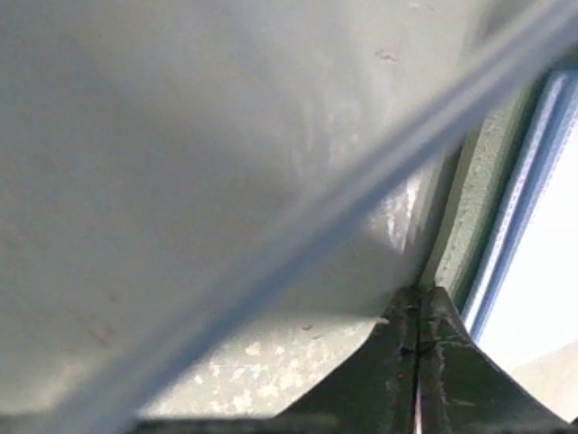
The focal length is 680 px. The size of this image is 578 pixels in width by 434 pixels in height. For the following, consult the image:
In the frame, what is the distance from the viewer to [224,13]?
8.8 cm

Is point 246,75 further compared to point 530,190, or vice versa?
point 530,190

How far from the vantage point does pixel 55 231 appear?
93mm

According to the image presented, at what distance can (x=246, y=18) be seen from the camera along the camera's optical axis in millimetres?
90

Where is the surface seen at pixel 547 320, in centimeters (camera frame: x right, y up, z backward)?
(7.5, -3.0, -18.5)

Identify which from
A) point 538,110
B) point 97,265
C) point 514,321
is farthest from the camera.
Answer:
point 514,321

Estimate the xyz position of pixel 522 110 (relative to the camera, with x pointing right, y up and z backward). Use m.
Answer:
(0.047, 0.022, -0.130)

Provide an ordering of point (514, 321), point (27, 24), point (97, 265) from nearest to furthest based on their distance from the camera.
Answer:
point (27, 24) → point (97, 265) → point (514, 321)

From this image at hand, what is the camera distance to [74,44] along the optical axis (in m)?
0.081

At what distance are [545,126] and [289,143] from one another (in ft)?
0.191

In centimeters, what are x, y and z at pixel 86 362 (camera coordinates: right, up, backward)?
(-2.9, -2.2, -10.8)

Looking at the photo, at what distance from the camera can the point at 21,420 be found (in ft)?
0.352

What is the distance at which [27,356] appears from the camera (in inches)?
4.00

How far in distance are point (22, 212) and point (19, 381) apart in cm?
2.8

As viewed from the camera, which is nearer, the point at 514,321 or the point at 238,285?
the point at 238,285

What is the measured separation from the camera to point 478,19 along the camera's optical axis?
0.112m

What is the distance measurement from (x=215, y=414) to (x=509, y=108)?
8.2cm

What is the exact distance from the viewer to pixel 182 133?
0.311 feet

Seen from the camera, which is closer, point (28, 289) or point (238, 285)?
point (28, 289)

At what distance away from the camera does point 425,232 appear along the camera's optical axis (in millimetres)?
137

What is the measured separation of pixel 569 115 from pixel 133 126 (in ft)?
0.291
